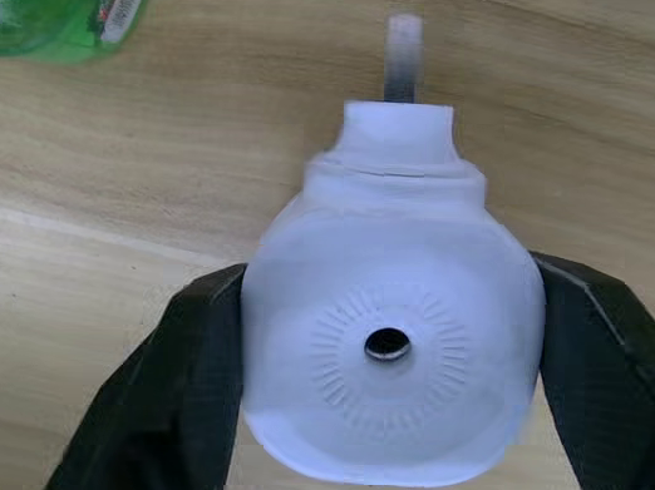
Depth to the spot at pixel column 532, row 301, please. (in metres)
0.087 m
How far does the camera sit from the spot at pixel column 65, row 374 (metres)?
0.148 m
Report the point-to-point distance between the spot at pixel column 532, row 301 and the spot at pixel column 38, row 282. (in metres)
0.129 m
